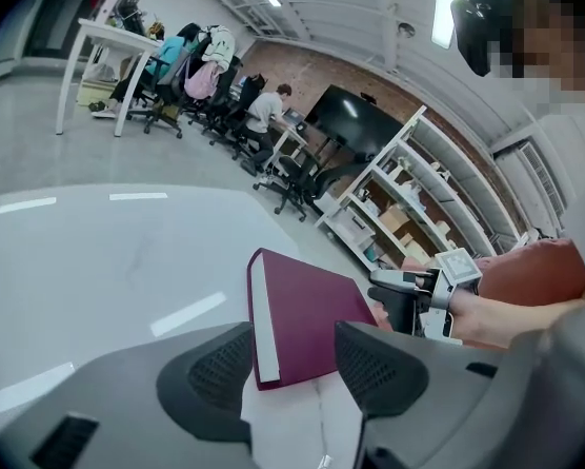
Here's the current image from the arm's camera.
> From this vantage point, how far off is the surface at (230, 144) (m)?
2.17
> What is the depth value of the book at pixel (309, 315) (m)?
0.18
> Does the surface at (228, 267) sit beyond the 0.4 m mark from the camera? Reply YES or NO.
NO.
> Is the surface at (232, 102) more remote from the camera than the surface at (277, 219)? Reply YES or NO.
YES.
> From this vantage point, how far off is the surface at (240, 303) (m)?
0.19
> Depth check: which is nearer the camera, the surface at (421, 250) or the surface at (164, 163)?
surface at (164, 163)
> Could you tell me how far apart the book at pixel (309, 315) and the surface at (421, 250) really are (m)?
1.98
